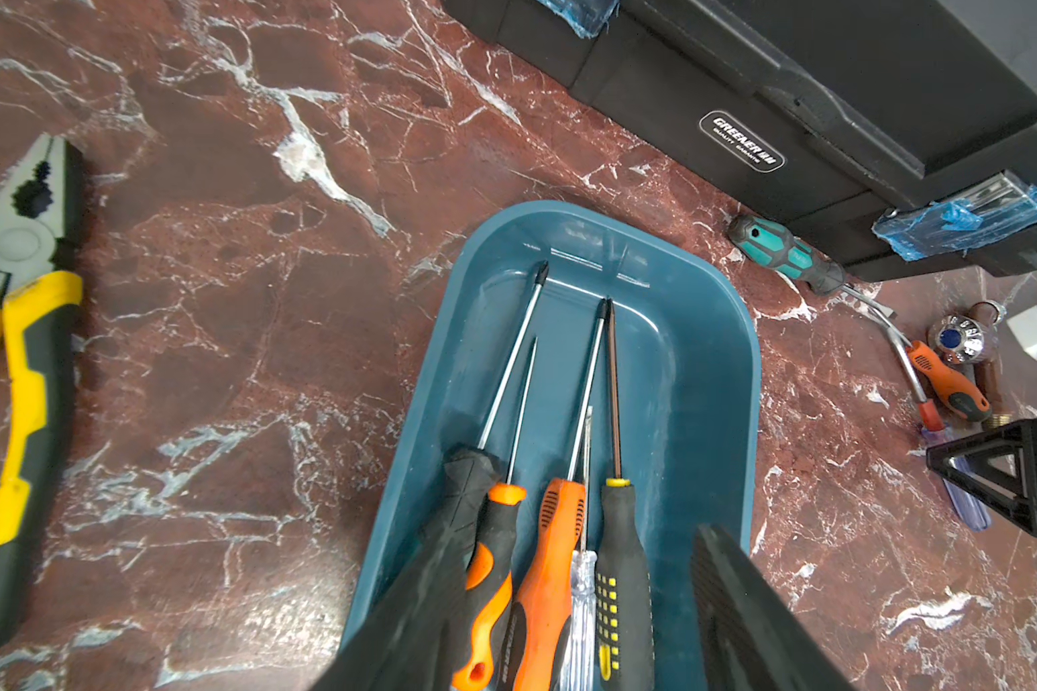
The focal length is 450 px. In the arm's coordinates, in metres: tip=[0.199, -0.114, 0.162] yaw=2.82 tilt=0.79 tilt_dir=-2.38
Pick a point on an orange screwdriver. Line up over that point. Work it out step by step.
Orange screwdriver: pixel (486, 603)
Going straight down, the gripper lands at: (458, 464)
Error right in the picture ≈ 0.015 m
Error up in the picture ≈ -0.056 m
Picture right, in the arm's axes = (cos(yaw), sin(yaw)) = (cos(2.82), sin(2.82)) = (-0.949, 0.316)
Picture up, in the arm's axes = (-sin(yaw), cos(yaw)) = (-0.316, -0.949)
Move = error right * picture right + error up * picture up = 0.015 * (-0.949, 0.316) + (-0.056) * (-0.316, -0.949) = (0.003, 0.058) m
Target = tip + move = (0.199, -0.114) + (0.003, 0.058) = (0.202, -0.056) m
Length of the move = sqrt(0.003^2 + 0.058^2) = 0.058 m
Lined up before the move (within 0.02 m)? 0.058 >= 0.02, so no
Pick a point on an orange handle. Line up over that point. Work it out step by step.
Orange handle: pixel (544, 603)
Going straight down, the gripper lands at: (458, 464)
Error right in the picture ≈ 0.041 m
Error up in the picture ≈ -0.059 m
Picture right, in the arm's axes = (cos(yaw), sin(yaw)) = (cos(2.82), sin(2.82)) = (-0.949, 0.316)
Picture up, in the arm's axes = (-sin(yaw), cos(yaw)) = (-0.316, -0.949)
Move = error right * picture right + error up * picture up = 0.041 * (-0.949, 0.316) + (-0.059) * (-0.316, -0.949) = (-0.020, 0.069) m
Target = tip + move = (0.199, -0.114) + (-0.020, 0.069) = (0.179, -0.045) m
Length of the move = sqrt((-0.020)^2 + 0.069^2) = 0.072 m
Lined up before the move (within 0.02 m)? 0.072 >= 0.02, so no
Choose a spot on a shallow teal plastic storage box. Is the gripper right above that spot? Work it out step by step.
Shallow teal plastic storage box: pixel (687, 337)
Going straight down, the gripper lands at: (458, 464)
Error right in the picture ≈ 0.136 m
Error up in the picture ≈ 0.061 m
Picture right, in the arm's axes = (cos(yaw), sin(yaw)) = (cos(2.82), sin(2.82)) = (-0.949, 0.316)
Picture up, in the arm's axes = (-sin(yaw), cos(yaw)) = (-0.316, -0.949)
Move = error right * picture right + error up * picture up = 0.136 * (-0.949, 0.316) + 0.061 * (-0.316, -0.949) = (-0.148, -0.015) m
Target = tip + move = (0.199, -0.114) + (-0.148, -0.015) = (0.051, -0.129) m
Length of the move = sqrt((-0.148)^2 + (-0.015)^2) = 0.149 m
Lined up (within 0.02 m)? 0.149 >= 0.02, so no
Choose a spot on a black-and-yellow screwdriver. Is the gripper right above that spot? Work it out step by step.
Black-and-yellow screwdriver: pixel (625, 634)
Going straight down, the gripper lands at: (458, 464)
Error right in the picture ≈ 0.083 m
Error up in the picture ≈ -0.078 m
Picture right, in the arm's axes = (cos(yaw), sin(yaw)) = (cos(2.82), sin(2.82)) = (-0.949, 0.316)
Picture up, in the arm's axes = (-sin(yaw), cos(yaw)) = (-0.316, -0.949)
Move = error right * picture right + error up * picture up = 0.083 * (-0.949, 0.316) + (-0.078) * (-0.316, -0.949) = (-0.054, 0.100) m
Target = tip + move = (0.199, -0.114) + (-0.054, 0.100) = (0.145, -0.014) m
Length of the move = sqrt((-0.054)^2 + 0.100^2) = 0.114 m
Lined up (within 0.02 m)? 0.114 >= 0.02, so no
